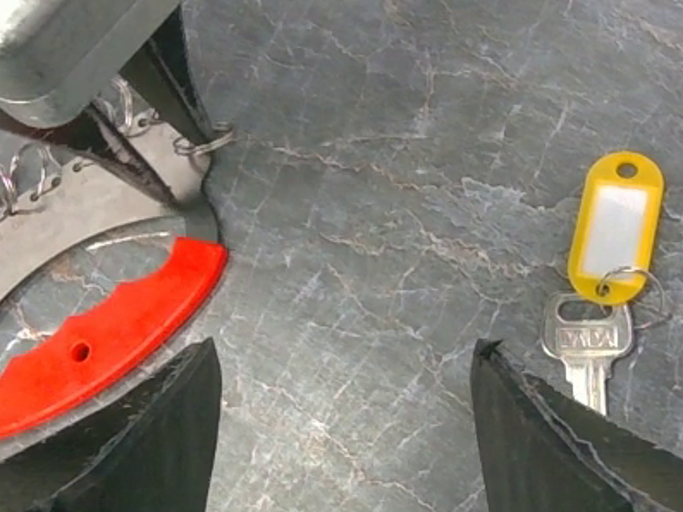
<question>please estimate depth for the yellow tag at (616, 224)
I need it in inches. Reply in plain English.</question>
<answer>Relative to the camera, the yellow tag at (616, 224) sits at a depth of 8.4 inches.</answer>
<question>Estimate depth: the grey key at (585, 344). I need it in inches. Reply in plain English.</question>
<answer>Seen from the camera, the grey key at (585, 344) lies at a depth of 8.2 inches.</answer>
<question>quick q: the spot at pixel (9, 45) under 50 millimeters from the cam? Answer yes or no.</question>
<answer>no</answer>
